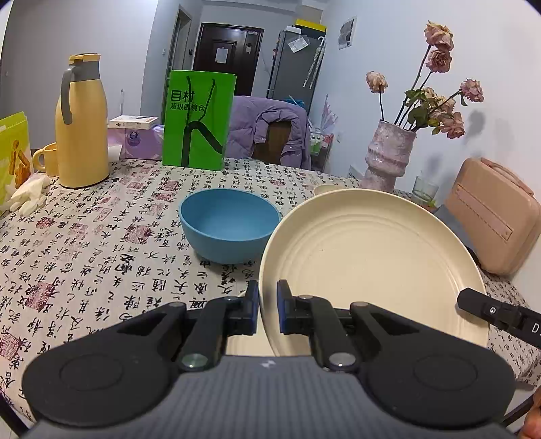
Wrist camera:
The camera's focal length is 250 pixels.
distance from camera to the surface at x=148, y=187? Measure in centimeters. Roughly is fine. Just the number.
53
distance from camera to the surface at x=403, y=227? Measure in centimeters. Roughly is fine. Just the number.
22
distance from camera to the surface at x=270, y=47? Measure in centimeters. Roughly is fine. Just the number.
388
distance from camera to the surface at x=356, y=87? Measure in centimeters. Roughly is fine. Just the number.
171
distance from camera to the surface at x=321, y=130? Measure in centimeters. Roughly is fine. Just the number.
242
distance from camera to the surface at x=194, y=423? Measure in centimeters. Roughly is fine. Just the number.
4
